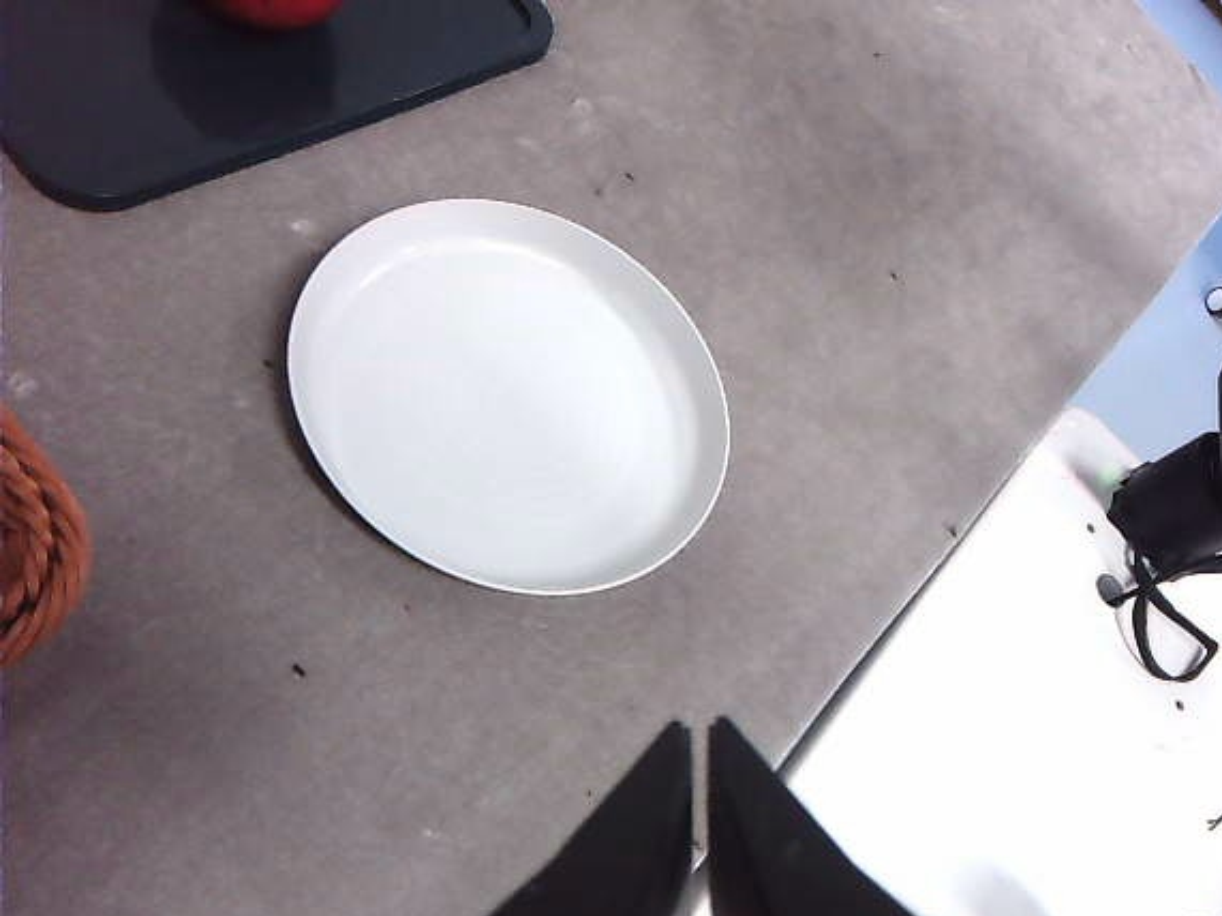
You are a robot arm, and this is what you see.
For my lab report, what is the width of the plate?
[1] 18.9 cm
[2] 34.6 cm
Answer: [1] 18.9 cm
What's the camera depth reading for the plate?
[1] 73.4 cm
[2] 42.0 cm
Answer: [2] 42.0 cm
